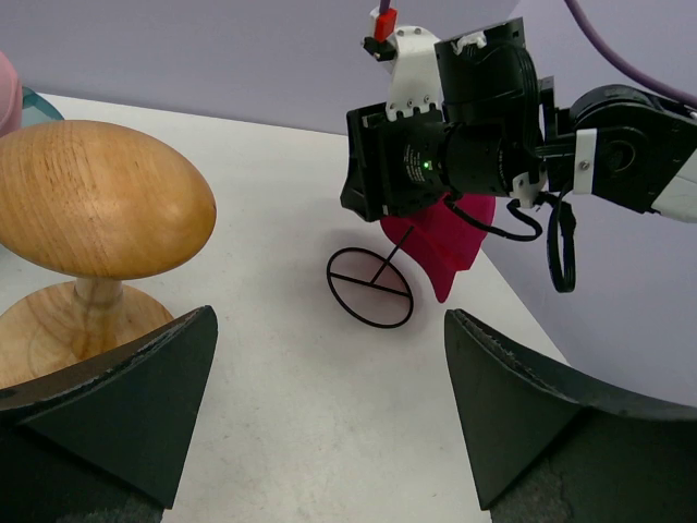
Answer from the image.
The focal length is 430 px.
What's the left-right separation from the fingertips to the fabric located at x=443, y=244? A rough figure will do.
Right: 5 inches.
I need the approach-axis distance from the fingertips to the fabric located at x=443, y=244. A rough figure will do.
10 inches.
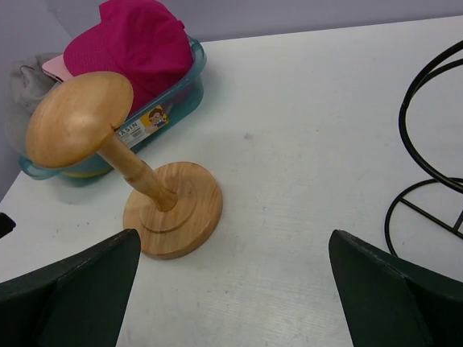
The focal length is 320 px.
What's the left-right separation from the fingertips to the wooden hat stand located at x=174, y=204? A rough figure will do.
Left: 3 inches.
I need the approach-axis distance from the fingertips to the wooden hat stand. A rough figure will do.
8 inches.
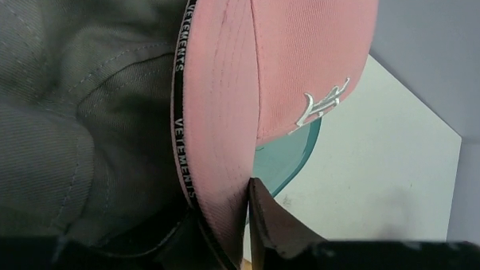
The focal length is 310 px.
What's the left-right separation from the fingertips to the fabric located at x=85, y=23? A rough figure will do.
Left: 2 inches.
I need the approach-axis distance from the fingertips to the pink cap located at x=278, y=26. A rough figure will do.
2 inches.
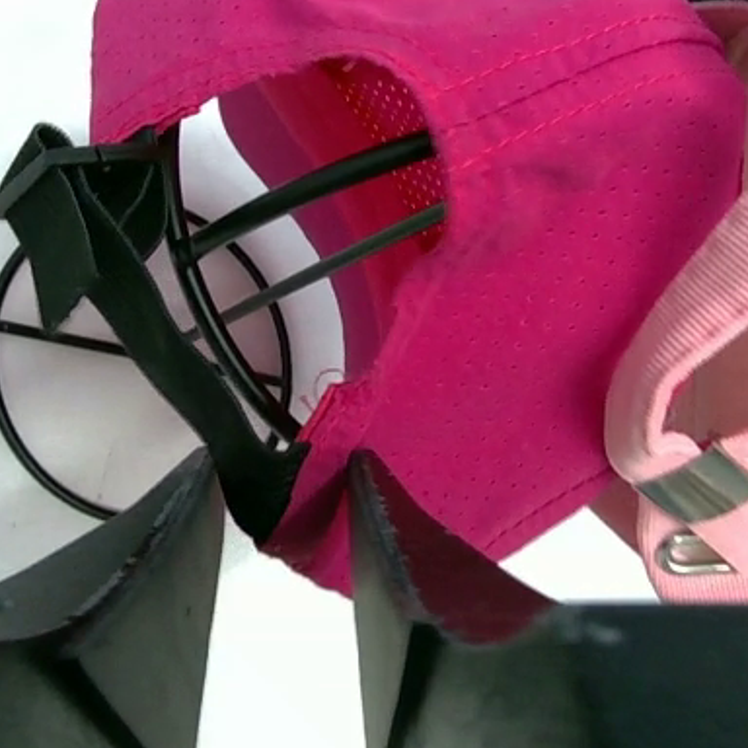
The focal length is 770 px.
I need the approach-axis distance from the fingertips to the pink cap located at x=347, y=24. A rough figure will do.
2 inches.
